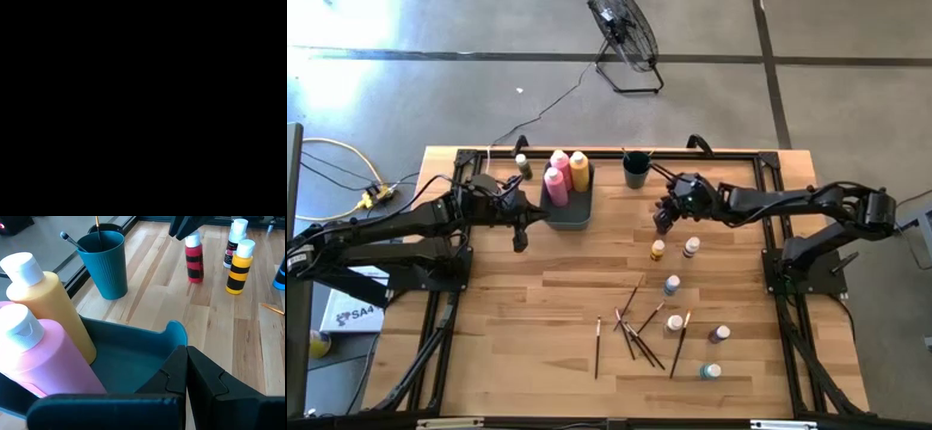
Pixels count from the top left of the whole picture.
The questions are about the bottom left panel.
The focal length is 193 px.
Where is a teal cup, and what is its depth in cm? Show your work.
Position in the image: (105, 263)
Edge pixels: (85, 266), (125, 264)
Apparent size = √((125 - 85)² + (266 - 264)²) = 40 px
Real size ≈ 6.6 cm
Depth = focal length × real size / apparent size = 193 × 6.6 / 40 = 31.8 cm
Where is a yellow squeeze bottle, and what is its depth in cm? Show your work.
Position in the image: (51, 305)
Edge pixels: (1, 260), (87, 331)
Apparent size = √((87 - 1)² + (331 - 260)²) = 112 px
Real size ≈ 11.9 cm
Depth = focal length × real size / apparent size = 193 × 11.9 / 112 = 20.5 cm
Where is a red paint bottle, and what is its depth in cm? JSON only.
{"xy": [194, 263], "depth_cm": 37.2}
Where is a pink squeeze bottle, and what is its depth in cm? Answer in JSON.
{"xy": [43, 350], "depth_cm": 13.7}
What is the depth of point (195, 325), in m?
0.331
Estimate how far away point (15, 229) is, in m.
2.788
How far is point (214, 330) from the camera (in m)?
0.321
